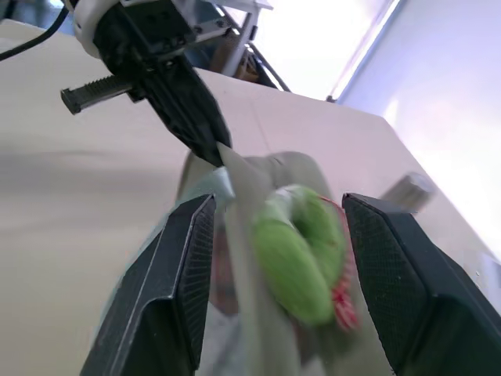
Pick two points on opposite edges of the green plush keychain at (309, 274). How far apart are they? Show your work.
Real size ≈ 7.0 cm
Edge pixels: (281, 188), (325, 321)
Apparent size = √((325 - 281)² + (321 - 188)²) = 140 px
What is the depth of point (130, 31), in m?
0.173
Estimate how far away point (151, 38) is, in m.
0.176
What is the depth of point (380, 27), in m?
1.050
